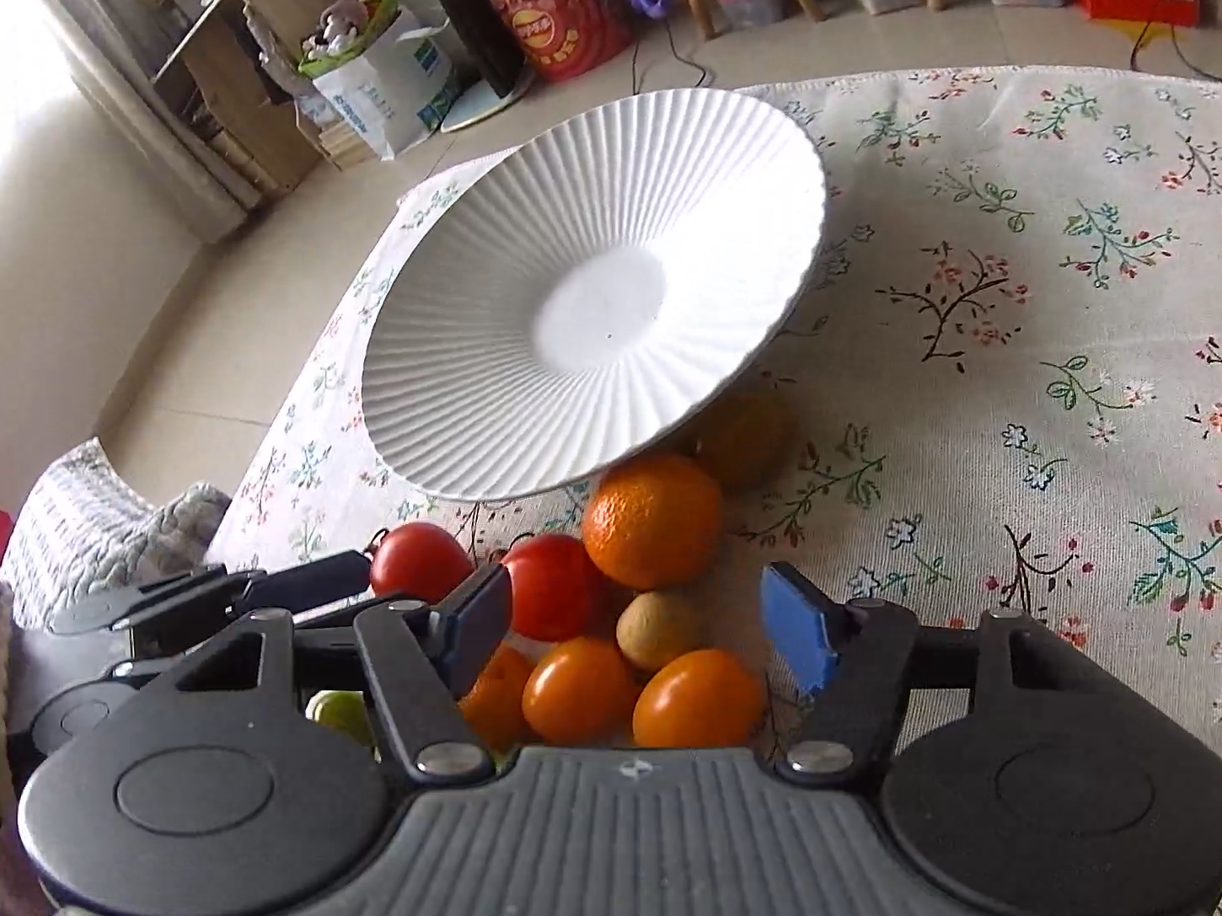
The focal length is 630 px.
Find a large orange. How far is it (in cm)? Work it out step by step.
Location: (655, 512)
Opposite edges: (583, 522), (721, 522)
Size in the image = 721 - 583 = 138 px
Physical size ≈ 3.9 cm
Depth = focal length · physical size / size in the image = 630 · 3.9 / 138 = 17.8 cm
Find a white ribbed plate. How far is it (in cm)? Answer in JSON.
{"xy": [608, 276], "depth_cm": 27.0}
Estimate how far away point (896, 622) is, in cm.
8.6
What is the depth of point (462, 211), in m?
0.30
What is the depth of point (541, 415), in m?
0.23
